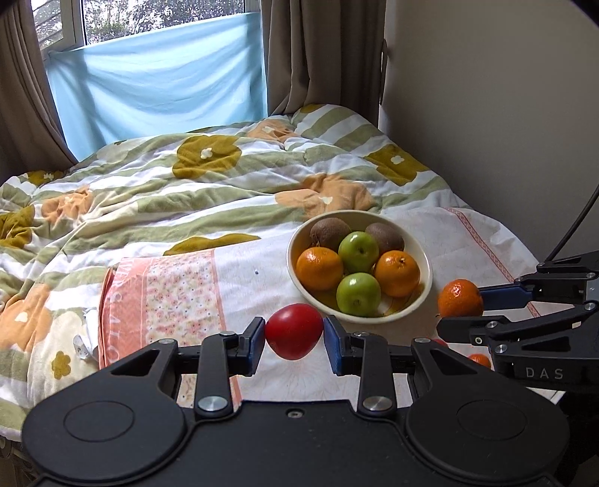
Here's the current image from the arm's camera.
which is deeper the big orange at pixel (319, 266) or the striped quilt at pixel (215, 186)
The striped quilt is more distant.
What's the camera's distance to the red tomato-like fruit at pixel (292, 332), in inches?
It's roughly 5.8 inches from the lens.
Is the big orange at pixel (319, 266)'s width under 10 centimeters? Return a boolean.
True
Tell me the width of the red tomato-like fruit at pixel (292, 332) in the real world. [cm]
About 3.4 centimeters, judging by the image.
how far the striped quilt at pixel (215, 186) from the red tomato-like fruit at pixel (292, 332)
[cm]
It comes to 77.1 centimeters.
